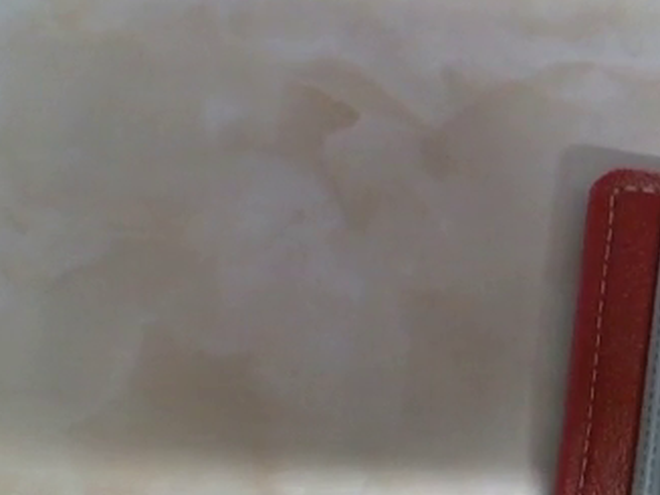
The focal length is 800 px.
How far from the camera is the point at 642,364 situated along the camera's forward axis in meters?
0.14

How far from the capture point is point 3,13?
0.460 ft

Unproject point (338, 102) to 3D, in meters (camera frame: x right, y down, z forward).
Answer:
(0.001, -0.025, 0.139)

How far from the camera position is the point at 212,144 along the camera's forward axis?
0.458ft

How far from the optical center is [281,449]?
0.14 m

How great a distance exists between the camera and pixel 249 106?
0.14 metres

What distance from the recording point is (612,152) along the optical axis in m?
0.14

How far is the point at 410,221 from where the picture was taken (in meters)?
0.14

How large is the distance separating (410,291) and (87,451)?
0.208 ft

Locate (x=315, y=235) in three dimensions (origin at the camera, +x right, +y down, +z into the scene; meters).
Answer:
(-0.002, -0.002, 0.139)

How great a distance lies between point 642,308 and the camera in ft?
0.45

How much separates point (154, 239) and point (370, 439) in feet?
0.17

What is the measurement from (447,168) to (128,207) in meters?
0.06

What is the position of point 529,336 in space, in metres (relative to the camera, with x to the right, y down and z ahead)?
(0.035, 0.015, 0.138)

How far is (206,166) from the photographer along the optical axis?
5.50 inches

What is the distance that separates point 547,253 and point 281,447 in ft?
0.19

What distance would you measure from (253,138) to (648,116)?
6.9 centimetres

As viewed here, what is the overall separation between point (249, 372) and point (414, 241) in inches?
1.45
